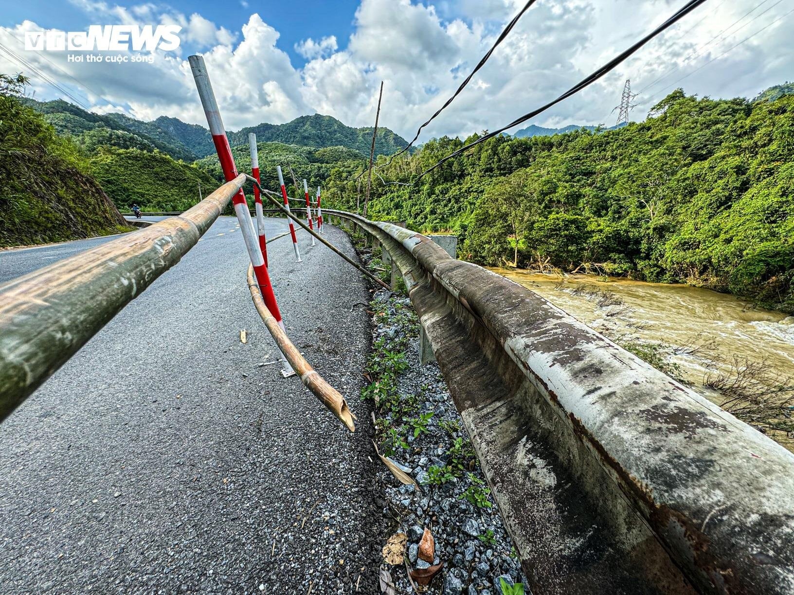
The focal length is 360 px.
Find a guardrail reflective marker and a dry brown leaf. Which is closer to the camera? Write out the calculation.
Guardrail reflective marker: pixel (240, 196), depth ≈ 117.5 cm
Dry brown leaf: pixel (395, 469), depth ≈ 95.4 cm
Comparison: 95.4 < 117.5
Closer: dry brown leaf
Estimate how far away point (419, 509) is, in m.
0.858
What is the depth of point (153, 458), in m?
0.984
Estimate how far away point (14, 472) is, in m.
0.939
